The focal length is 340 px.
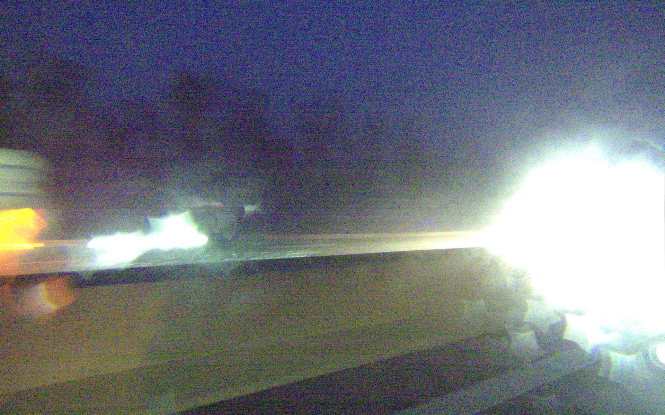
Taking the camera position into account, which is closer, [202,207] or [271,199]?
[202,207]

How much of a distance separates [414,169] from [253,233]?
199 feet

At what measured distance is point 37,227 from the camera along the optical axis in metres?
12.3

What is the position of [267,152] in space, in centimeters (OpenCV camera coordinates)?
(-954, -783, 4813)

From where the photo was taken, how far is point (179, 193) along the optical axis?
43.1m

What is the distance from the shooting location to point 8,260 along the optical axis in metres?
11.6

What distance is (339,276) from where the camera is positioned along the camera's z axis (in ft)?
11.6

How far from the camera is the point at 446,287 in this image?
4291mm

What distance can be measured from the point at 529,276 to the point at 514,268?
0.39m

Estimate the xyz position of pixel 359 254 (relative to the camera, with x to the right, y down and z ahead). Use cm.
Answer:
(41, 71, 570)

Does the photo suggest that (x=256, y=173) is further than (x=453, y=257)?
Yes

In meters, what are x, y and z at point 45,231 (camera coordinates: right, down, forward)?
(-10.54, 0.74, 12.42)

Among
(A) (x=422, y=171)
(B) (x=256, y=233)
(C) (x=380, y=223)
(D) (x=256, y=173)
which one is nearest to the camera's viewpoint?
(B) (x=256, y=233)

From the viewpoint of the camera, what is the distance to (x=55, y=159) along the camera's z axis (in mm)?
12180

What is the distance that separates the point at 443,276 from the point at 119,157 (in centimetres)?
4196

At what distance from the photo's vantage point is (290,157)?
50.6 m

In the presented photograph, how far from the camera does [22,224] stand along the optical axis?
12.1 meters

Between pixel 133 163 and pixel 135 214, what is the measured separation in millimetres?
5706

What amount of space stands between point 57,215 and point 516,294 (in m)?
14.5

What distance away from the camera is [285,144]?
50.3 metres

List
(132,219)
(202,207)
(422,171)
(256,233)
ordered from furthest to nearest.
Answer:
(422,171)
(202,207)
(132,219)
(256,233)

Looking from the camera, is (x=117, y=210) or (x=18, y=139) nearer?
(x=18, y=139)

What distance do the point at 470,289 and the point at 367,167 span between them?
216 ft
